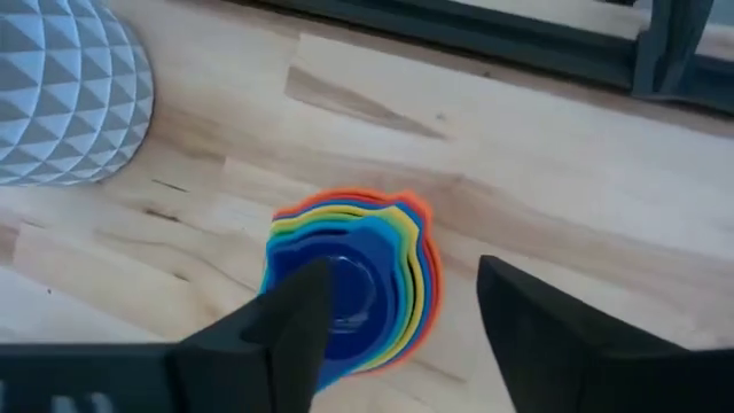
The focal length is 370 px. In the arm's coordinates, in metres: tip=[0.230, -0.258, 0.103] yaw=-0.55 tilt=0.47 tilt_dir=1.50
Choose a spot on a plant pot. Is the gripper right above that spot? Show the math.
Plant pot: pixel (69, 98)
Spot straight below the gripper: (422, 261)
Error right in the picture ≈ -0.184 m
Error up in the picture ≈ 0.082 m
Picture right, in the arm's axes = (cos(yaw), sin(yaw)) = (cos(-0.55), sin(-0.55)) = (0.853, -0.523)
Picture up, in the arm's axes = (-sin(yaw), cos(yaw)) = (0.523, 0.853)
Move = error right * picture right + error up * picture up = -0.184 * (0.853, -0.523) + 0.082 * (0.523, 0.853) = (-0.114, 0.166) m
Target = tip + move = (0.230, -0.258) + (-0.114, 0.166) = (0.116, -0.092) m
Distance to move = sqrt((-0.114)^2 + 0.166^2) = 0.201 m
Lined up (within 0.02 m)? 0.201 >= 0.02, so no
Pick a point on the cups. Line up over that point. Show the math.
Cups: pixel (349, 281)
Spot straight below the gripper: (422, 261)
Error right in the picture ≈ -0.027 m
Error up in the picture ≈ -0.007 m
Picture right, in the arm's axes = (cos(yaw), sin(yaw)) = (cos(-0.55), sin(-0.55)) = (0.853, -0.523)
Picture up, in the arm's axes = (-sin(yaw), cos(yaw)) = (0.523, 0.853)
Move = error right * picture right + error up * picture up = -0.027 * (0.853, -0.523) + (-0.007) * (0.523, 0.853) = (-0.027, 0.008) m
Target = tip + move = (0.230, -0.258) + (-0.027, 0.008) = (0.203, -0.250) m
Distance to move = sqrt((-0.027)^2 + 0.008^2) = 0.028 m
Already lined up (within 0.02 m)? 0.028 >= 0.02, so no
